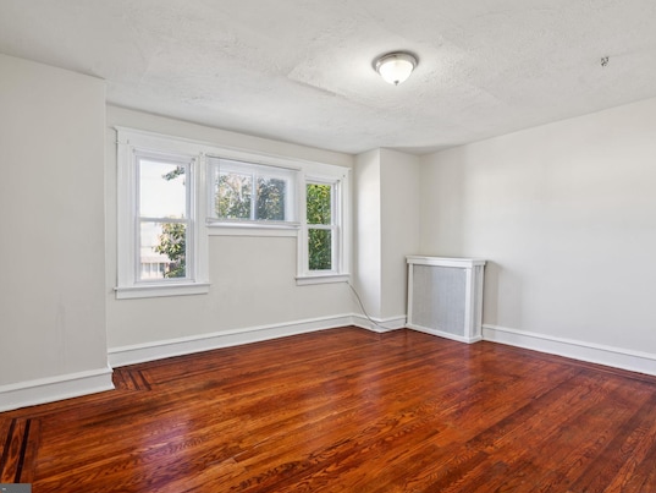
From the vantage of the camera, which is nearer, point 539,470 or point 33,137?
point 539,470

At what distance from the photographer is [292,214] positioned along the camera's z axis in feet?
15.5

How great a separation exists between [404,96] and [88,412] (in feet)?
11.2

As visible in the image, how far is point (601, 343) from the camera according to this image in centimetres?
345

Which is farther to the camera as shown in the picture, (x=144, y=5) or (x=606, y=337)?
(x=606, y=337)

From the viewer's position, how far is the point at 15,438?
2.17 m

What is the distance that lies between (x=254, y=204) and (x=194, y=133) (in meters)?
1.00

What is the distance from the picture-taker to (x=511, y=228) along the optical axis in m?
4.21

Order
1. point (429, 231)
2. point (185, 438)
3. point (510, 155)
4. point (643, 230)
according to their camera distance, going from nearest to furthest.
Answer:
point (185, 438)
point (643, 230)
point (510, 155)
point (429, 231)

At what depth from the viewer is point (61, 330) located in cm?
276

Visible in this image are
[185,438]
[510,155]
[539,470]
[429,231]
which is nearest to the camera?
[539,470]

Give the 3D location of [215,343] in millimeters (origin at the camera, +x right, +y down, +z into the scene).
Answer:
(-1237, 1067, 4043)

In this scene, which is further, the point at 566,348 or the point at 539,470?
the point at 566,348

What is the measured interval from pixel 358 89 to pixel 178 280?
2.62 m

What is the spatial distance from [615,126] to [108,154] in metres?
4.75

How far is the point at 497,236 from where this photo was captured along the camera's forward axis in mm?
4339

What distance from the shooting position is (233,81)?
2929 mm

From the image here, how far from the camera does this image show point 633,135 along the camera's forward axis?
10.7 ft

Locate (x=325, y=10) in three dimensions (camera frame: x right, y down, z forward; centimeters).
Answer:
(-1, -132, 205)

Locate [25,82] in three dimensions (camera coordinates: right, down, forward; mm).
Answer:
(-2123, -1149, 2623)

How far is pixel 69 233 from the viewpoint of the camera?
2.77 m

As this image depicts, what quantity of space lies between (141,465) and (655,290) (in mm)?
4122

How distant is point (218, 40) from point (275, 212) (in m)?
2.41
